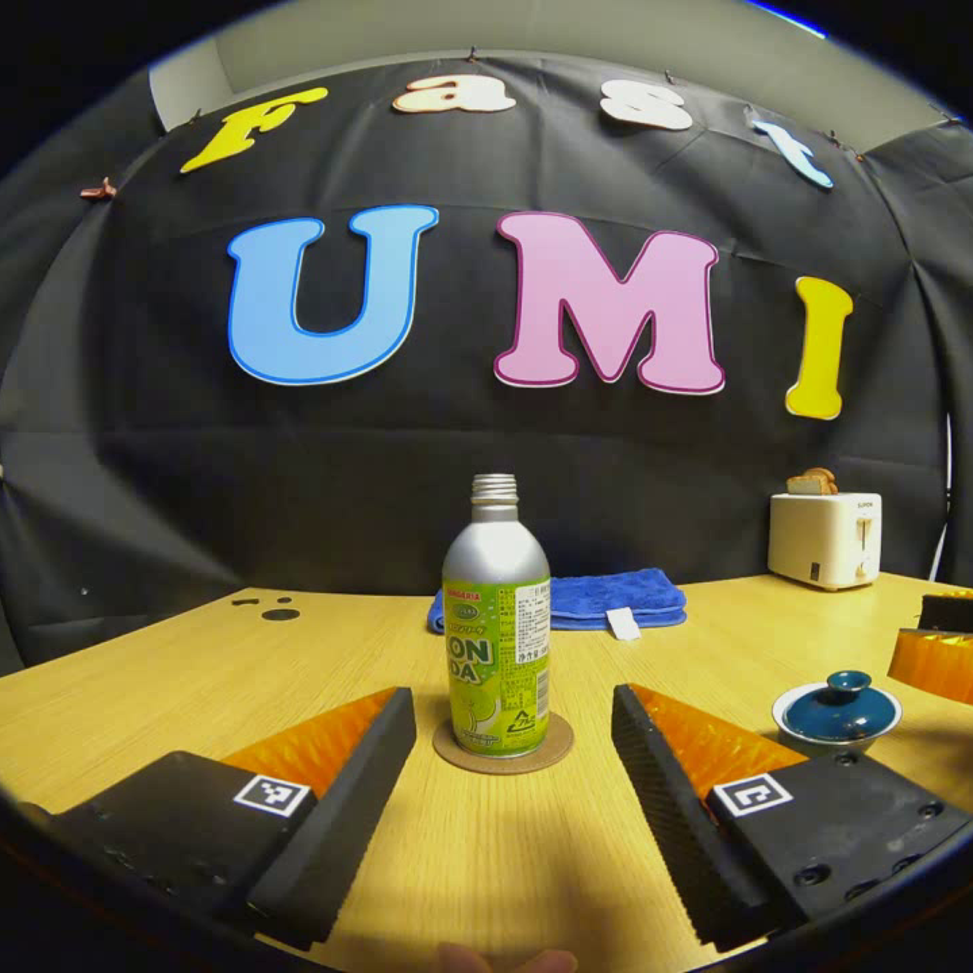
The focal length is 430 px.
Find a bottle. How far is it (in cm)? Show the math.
Position in the image: (496, 635)
Opposite edges: (445, 618), (551, 615)
Span in the image = √((551 − 445)² + (618 − 615)²) = 106 px
True span ≈ 5.9 cm
Distance = focal length × true span / span in the image = 430 × 5.9 / 106 = 23.9 cm
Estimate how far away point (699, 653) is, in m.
0.378
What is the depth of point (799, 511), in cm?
62.0
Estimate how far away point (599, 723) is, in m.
0.270
